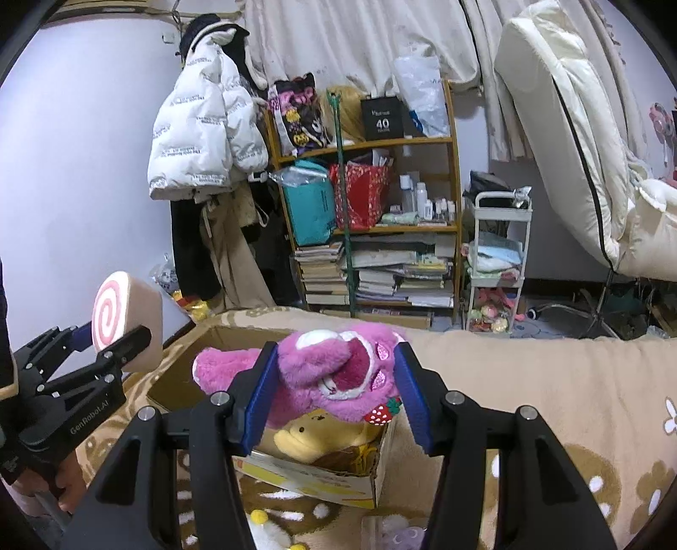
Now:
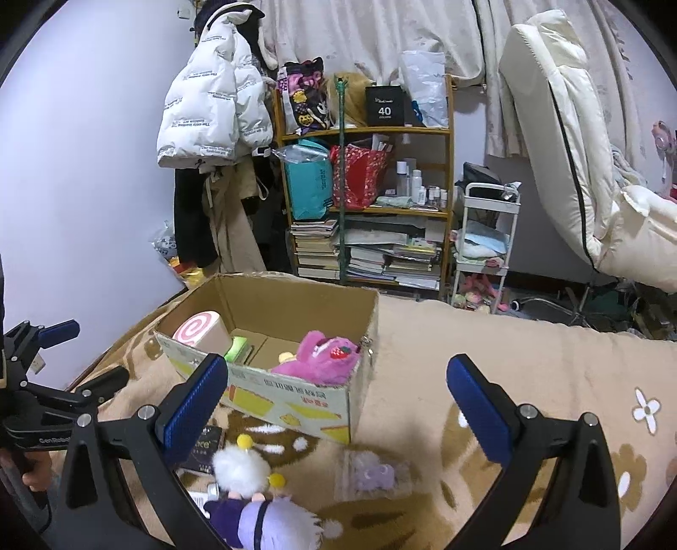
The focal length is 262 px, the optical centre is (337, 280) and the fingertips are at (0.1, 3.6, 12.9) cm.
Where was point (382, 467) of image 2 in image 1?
[411, 531]
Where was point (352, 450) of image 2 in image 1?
[378, 515]
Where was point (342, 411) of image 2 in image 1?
[366, 490]
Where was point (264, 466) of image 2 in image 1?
[283, 539]
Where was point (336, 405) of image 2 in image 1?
[359, 487]
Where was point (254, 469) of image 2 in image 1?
[272, 542]
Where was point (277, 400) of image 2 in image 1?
[291, 477]
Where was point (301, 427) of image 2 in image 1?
[321, 496]
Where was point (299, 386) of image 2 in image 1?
[315, 473]
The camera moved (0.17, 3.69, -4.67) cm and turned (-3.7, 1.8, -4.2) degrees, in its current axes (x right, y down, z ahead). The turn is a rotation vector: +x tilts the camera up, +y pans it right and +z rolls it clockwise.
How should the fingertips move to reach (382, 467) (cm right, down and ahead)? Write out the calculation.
Match in image 1: (411, 531)
Lens distortion: too large to triangulate
Depth ≈ 21.3 cm
Right of the camera ≈ 4.6 cm
Down from the camera ≈ 18.9 cm
Offset = (right, down, depth) - fingertips = (4.6, 18.9, 21.3) - (0.1, 3.6, 12.9) = (4.5, 15.3, 8.4) cm
Between the fingers? no
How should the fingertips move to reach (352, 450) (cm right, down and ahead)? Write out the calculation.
Match in image 1: (378, 515)
Lens distortion: too large to triangulate
Depth ≈ 23.9 cm
Right of the camera ≈ 1.6 cm
Down from the camera ≈ 18.3 cm
Offset = (right, down, depth) - fingertips = (1.6, 18.3, 23.9) - (0.1, 3.6, 12.9) = (1.5, 14.7, 11.0) cm
Between the fingers? no
